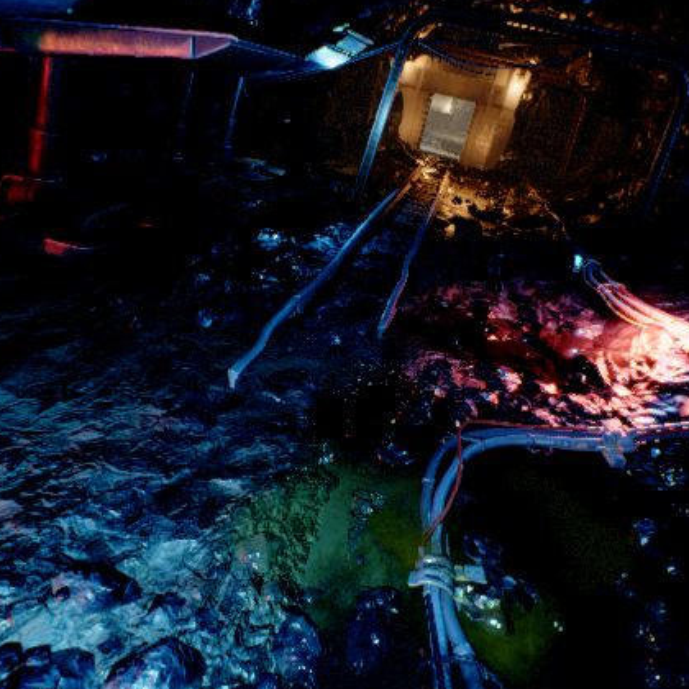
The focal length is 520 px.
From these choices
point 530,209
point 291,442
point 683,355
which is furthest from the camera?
point 530,209

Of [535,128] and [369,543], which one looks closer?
[369,543]

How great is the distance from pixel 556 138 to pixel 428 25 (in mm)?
12272

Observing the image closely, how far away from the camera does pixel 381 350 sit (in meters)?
4.83

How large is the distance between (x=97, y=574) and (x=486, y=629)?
5.87 ft

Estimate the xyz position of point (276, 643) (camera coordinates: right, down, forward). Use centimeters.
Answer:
(-29, 125, 215)

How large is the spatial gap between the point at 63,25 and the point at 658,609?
5432 mm

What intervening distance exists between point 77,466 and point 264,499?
3.27ft

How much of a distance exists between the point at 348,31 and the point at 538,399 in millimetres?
6275

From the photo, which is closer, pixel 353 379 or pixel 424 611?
pixel 424 611

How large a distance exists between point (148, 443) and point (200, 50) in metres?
2.90

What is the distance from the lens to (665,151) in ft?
31.1

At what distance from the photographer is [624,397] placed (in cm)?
442

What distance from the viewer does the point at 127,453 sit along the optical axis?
2.88 metres

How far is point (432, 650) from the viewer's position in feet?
7.57

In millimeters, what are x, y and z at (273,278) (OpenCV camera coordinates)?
(-796, -728, 5832)

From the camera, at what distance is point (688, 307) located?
6258 mm

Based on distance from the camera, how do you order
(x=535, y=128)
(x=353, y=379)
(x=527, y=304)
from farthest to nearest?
(x=535, y=128)
(x=527, y=304)
(x=353, y=379)

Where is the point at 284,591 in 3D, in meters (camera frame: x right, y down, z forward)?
(-0.28, 1.15, 2.40)

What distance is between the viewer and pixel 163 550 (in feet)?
7.88

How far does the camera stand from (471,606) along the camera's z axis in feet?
8.44

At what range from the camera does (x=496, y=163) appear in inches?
839

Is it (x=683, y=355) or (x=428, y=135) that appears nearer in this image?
(x=683, y=355)
